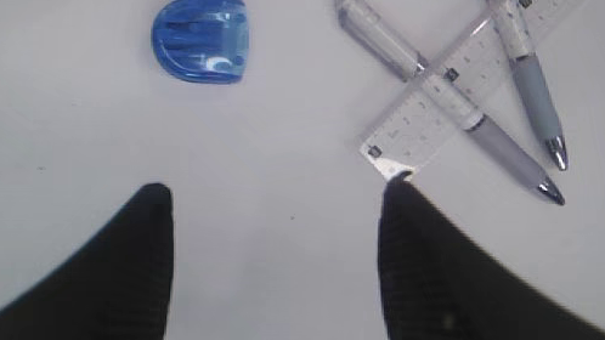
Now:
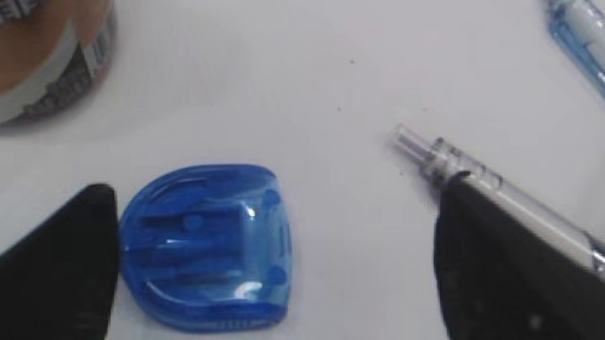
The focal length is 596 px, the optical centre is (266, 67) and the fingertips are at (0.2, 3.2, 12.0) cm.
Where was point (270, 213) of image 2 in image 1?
[238, 27]
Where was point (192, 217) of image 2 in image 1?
[194, 24]
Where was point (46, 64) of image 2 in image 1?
out of view
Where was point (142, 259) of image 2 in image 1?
[165, 44]
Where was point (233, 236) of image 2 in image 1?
[216, 37]
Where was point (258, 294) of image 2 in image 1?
[226, 68]
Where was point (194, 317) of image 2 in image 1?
[191, 76]
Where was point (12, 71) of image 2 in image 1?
out of view
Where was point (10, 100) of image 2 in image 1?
out of view
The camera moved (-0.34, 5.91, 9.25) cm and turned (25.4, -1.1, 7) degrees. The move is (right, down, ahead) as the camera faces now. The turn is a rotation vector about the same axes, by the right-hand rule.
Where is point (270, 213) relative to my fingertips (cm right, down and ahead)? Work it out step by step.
Match in image 1: (238, 27)
Lens distortion: small
Without the rotation = (238, 27) rotated by (-25.4, 1.1, -7) degrees = (260, 305)
Disparity in y = 305 - 213 = 92 px
Pixels from centre = 305 - 67 = 238 px
Depth = (focal length · move down - pixels from centre · move ahead) / disparity = (596 · 5.91 - 238 · 9.25) / 92 = (3522.36 - 2201.5) / 92 = 1320.86 / 92 = 14.4 cm
Right of the camera = (x - centre x) · depth / focal length = (270 - 266) · 14.4 / 596 = 0.1 cm
Down from the camera = (y - centre y) · depth / focal length = (213 - 67) · 14.4 / 596 = 3.5 cm
From the fingertips = (right, down, depth) - fingertips = (0.1, 3.5, 14.4) - (0.2, 3.2, 12.0) = (-0.1, 0.3, 2.4) cm
Is that point where the fingertips would close? no
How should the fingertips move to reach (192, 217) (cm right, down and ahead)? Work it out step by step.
Match in image 1: (194, 24)
Lens distortion: small
Without the rotation = (194, 24) rotated by (-25.4, 1.1, -7) degrees = (213, 308)
Disparity in y = 308 - 217 = 91 px
Pixels from centre = 308 - 67 = 241 px
Depth = (focal length · move down - pixels from centre · move ahead) / disparity = (596 · 5.91 - 241 · 9.25) / 91 = (3522.36 - 2229.25) / 91 = 1293.11 / 91 = 14.2 cm
Right of the camera = (x - centre x) · depth / focal length = (192 - 266) · 14.2 / 596 = -1.8 cm
Down from the camera = (y - centre y) · depth / focal length = (217 - 67) · 14.2 / 596 = 3.6 cm
From the fingertips = (right, down, depth) - fingertips = (-1.8, 3.6, 14.2) - (0.2, 3.2, 12.0) = (-2.0, 0.4, 2.2) cm
Is that point where the fingertips would close? no
